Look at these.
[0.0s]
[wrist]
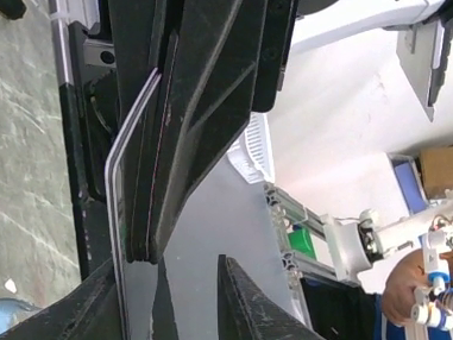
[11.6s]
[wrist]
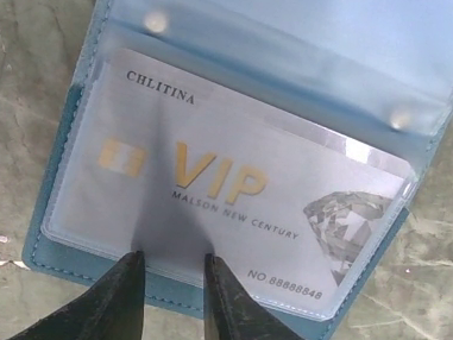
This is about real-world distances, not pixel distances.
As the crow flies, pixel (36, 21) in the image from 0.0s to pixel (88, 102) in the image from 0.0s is 3.5 inches.
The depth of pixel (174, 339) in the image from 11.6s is 6.6 inches.
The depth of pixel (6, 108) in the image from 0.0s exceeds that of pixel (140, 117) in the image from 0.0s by 10.2 inches.
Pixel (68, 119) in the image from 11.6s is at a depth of 5.5 inches.
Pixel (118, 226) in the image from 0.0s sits 5.6 inches from the camera.
